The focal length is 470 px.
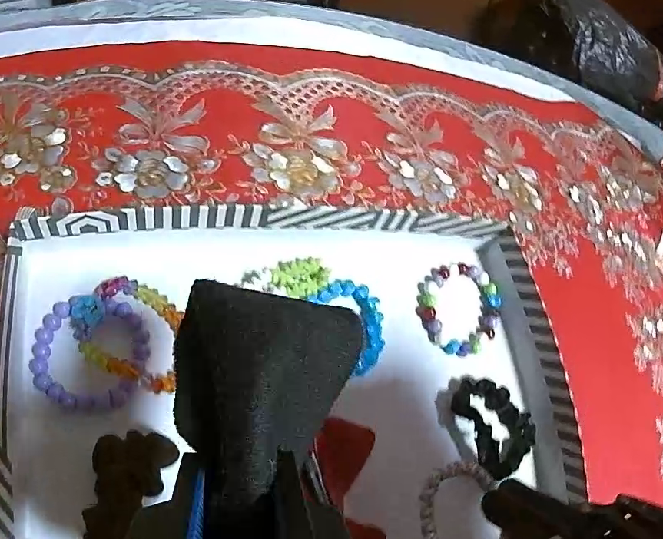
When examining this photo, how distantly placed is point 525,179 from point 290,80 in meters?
0.241

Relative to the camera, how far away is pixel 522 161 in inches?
17.82

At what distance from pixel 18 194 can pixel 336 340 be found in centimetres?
25.2

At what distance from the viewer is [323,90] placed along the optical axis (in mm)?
405

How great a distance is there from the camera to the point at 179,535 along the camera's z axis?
2.96 inches

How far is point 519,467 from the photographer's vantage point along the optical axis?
0.908 feet

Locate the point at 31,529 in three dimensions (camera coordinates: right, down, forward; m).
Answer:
(-0.144, 0.125, 0.170)

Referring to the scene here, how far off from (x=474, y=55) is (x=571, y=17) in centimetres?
36.3

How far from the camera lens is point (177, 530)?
77 mm

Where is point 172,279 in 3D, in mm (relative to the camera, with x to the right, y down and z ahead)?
(-92, 5, 264)

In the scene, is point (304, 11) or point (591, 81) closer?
point (304, 11)

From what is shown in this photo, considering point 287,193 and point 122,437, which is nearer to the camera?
point 122,437

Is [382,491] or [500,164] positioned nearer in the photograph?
[382,491]

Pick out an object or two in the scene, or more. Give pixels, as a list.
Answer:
- black cloth pouch (263, 368)

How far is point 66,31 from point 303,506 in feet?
1.524

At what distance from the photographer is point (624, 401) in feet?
1.136

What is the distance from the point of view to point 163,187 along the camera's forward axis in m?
0.300

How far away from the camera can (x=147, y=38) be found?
0.383 metres
